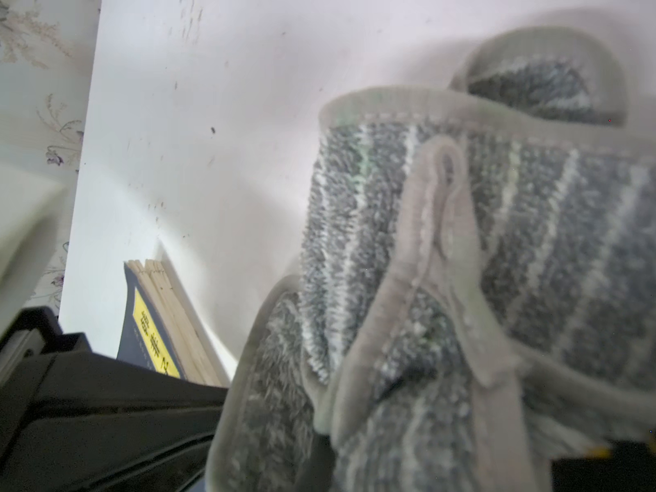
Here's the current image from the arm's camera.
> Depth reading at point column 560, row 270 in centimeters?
That's 5.9 cm.
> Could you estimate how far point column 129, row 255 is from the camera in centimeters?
28.5 cm.
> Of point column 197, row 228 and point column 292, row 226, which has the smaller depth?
Point column 292, row 226 is in front.
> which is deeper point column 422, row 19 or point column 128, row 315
Point column 128, row 315 is deeper.
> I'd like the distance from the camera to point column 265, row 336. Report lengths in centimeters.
Point column 265, row 336 sits about 12.2 cm away.
